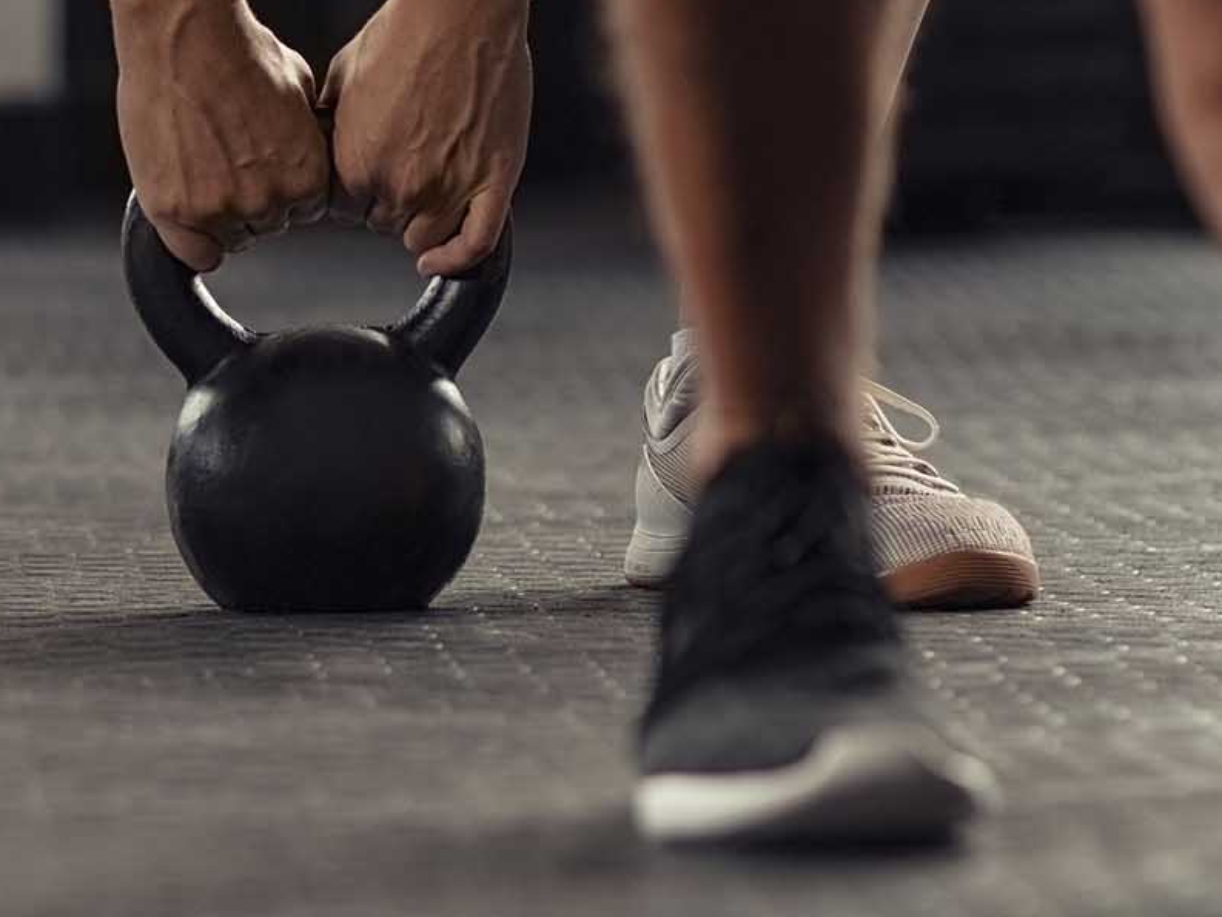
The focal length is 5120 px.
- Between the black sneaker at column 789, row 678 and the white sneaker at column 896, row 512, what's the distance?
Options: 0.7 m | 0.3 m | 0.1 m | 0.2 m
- 0.7 m
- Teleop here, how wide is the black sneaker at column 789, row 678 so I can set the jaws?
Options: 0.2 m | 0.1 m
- 0.1 m
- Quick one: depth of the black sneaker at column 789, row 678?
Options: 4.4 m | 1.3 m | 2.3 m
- 2.3 m
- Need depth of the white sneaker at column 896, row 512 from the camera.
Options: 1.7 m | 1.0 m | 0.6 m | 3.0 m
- 3.0 m
